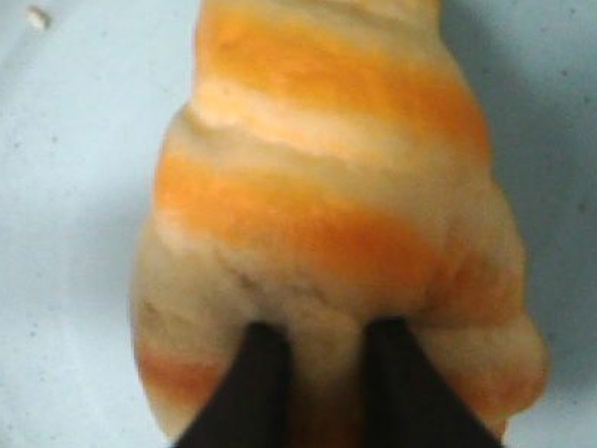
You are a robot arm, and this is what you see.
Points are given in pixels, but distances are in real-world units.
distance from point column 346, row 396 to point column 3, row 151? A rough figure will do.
Estimated: 3 inches.
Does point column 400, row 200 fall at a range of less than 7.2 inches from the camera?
yes
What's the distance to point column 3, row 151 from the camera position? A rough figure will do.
I'd say 6 inches.
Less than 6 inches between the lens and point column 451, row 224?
yes
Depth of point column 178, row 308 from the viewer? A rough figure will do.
4 inches from the camera.
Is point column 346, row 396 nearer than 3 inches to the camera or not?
no
